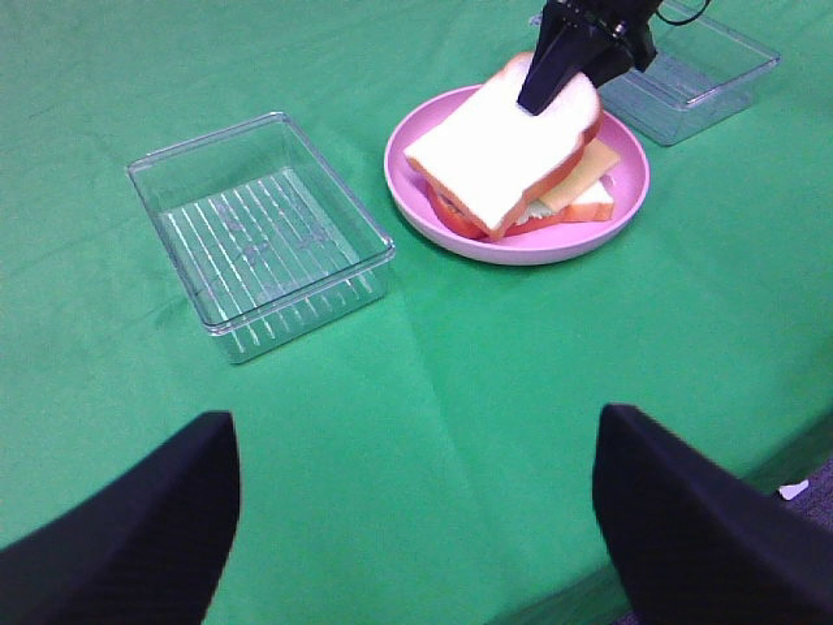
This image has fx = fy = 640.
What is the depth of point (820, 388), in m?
0.411
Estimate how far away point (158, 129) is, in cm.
60.1
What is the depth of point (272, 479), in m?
0.375
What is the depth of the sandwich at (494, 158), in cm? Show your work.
Actual size ≈ 13.2 cm
Endpoints: (426, 180), (600, 125)
Apparent size = √((600 - 426)² + (180 - 125)²) = 182 px
Depth = focal length · actual size / apparent size = 640 · 13.2 / 182 = 46.4 cm
